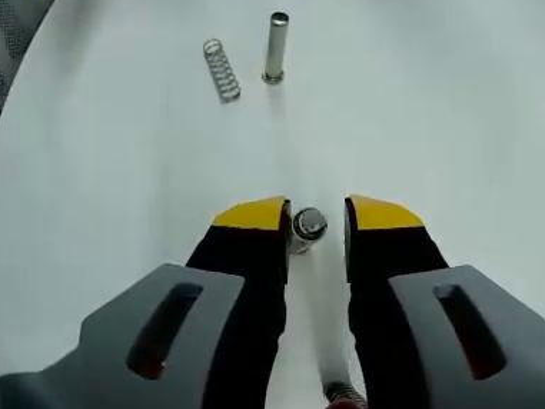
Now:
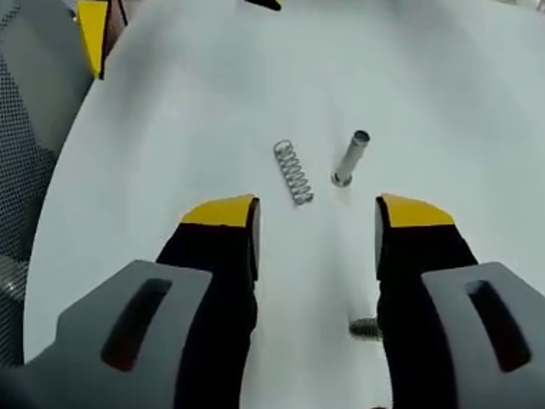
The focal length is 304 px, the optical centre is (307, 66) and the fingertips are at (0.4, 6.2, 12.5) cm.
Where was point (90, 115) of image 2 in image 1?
[42, 44]
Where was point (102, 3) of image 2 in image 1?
out of view
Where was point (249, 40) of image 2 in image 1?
out of view
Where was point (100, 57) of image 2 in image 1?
out of view
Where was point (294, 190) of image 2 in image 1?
[222, 89]
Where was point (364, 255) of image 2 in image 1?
[296, 158]
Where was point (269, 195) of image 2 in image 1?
[199, 97]
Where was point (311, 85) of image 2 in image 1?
out of view
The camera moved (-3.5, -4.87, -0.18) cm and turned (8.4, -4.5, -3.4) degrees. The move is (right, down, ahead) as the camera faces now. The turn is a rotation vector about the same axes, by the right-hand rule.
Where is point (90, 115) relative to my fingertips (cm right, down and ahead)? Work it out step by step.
Match in image 1: (42, 44)
Lens distortion: too large to triangulate
Depth ≈ 22.8 cm
Right of the camera ≈ -20.3 cm
Down from the camera ≈ 4.5 cm
From the fingertips = (right, down, depth) - fingertips = (-20.3, 4.5, 22.8) - (0.4, 6.2, 12.5) = (-20.7, -1.7, 10.3) cm
If I closed now, would that point be between the fingertips? no
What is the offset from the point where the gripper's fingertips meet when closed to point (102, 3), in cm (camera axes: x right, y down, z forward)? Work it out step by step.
Match in image 1: out of view, so can't triangulate
Depth ≈ 15.5 cm
Right of the camera ≈ -12.8 cm
Down from the camera ≈ -3.9 cm
From the fingertips = (right, down, depth) - fingertips = (-12.8, -3.9, 15.5) - (0.4, 6.2, 12.5) = (-13.2, -10.1, 3.0) cm
If I closed now, would that point be between the fingertips? no
